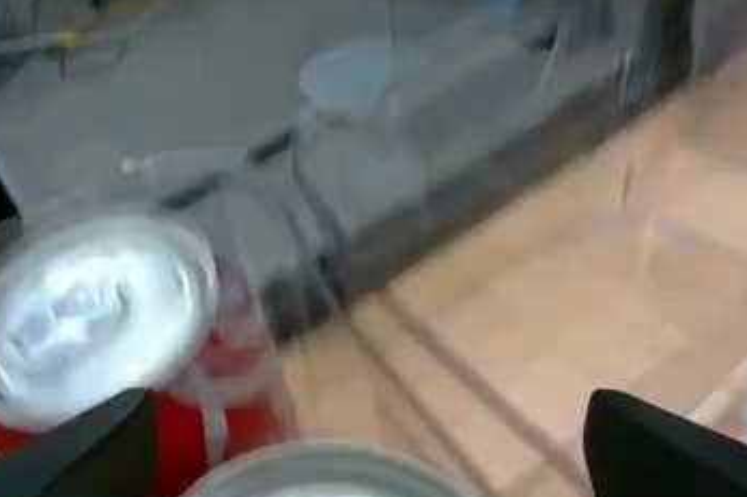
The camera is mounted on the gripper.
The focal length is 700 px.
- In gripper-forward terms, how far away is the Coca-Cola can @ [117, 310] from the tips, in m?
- Estimated 0.03 metres.
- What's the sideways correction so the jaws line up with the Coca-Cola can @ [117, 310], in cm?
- Around 4 centimetres left.
